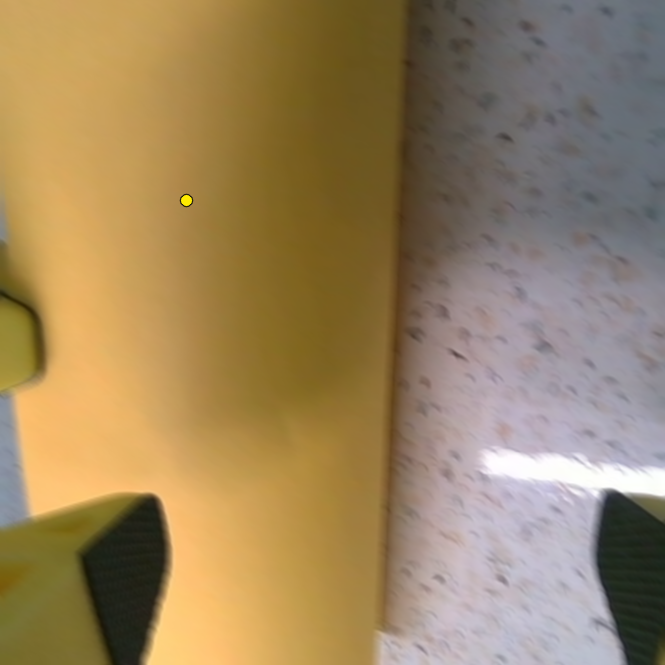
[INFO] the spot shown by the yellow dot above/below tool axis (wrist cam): 0.043 m up
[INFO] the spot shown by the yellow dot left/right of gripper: Left
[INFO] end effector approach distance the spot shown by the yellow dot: 0.027 m
